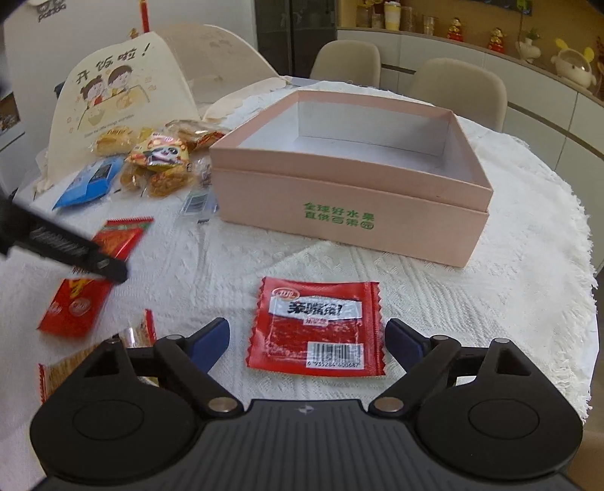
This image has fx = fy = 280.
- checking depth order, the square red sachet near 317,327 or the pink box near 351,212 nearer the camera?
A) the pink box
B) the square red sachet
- B
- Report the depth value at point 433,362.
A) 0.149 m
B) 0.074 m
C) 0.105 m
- B
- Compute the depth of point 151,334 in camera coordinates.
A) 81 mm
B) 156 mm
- B
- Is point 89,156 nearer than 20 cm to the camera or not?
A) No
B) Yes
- A
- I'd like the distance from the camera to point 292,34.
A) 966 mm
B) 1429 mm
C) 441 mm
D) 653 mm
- B
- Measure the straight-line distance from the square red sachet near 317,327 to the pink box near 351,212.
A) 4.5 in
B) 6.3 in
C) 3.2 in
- C
